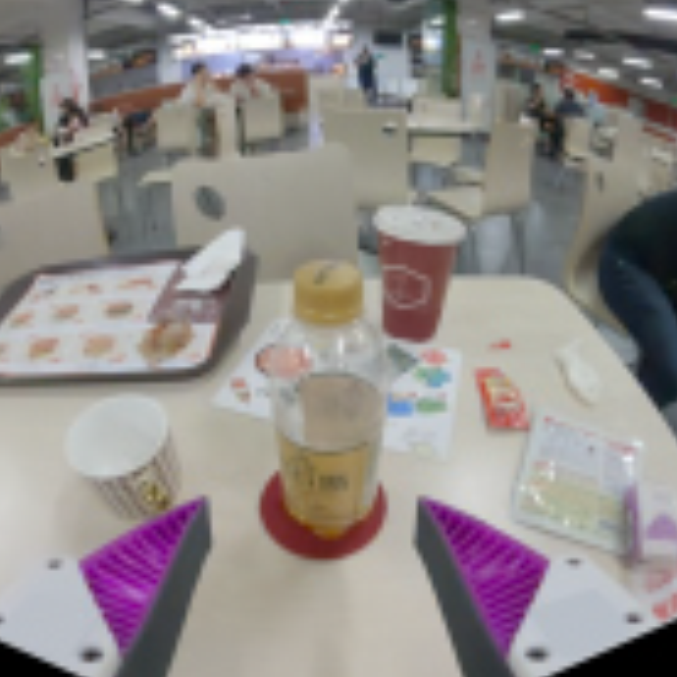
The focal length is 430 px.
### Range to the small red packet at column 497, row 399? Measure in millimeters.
I'd say 372 mm.

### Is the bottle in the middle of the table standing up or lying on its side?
Standing upright

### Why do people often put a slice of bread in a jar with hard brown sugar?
The sugar takes up moisture from the bread and becomes soft again.

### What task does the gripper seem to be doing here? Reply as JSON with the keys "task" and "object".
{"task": "picking up or placing on a coaster", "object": "bottle"}

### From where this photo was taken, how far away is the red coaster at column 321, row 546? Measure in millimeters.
About 256 mm.

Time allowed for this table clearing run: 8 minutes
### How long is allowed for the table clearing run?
8 minutes

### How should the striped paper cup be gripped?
Hold it gently around the sides so the thin paper doesn't get crushed.

